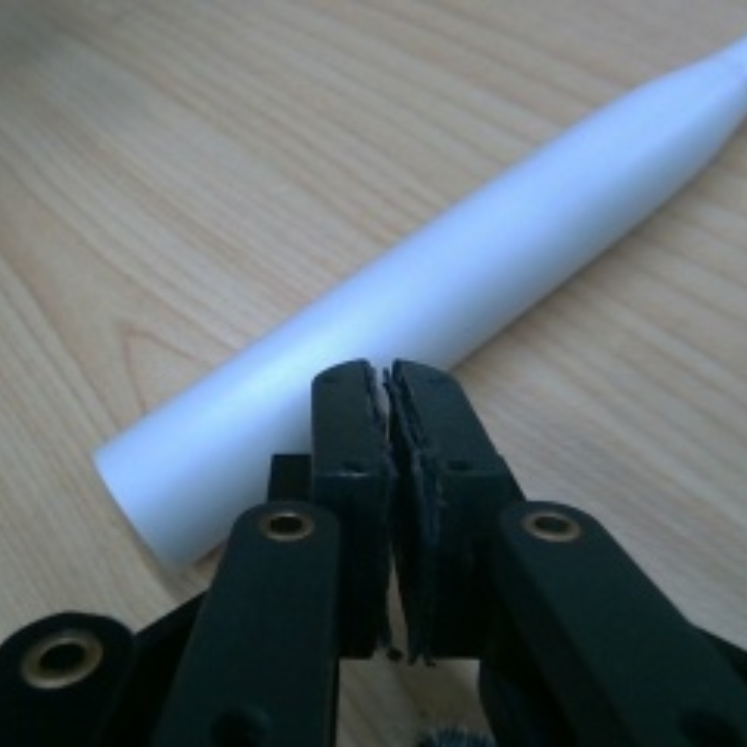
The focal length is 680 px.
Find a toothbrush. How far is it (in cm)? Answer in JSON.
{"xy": [421, 306], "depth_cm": 10.8}
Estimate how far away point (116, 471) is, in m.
0.118
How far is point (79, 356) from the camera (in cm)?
15.0
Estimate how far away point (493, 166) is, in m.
0.159
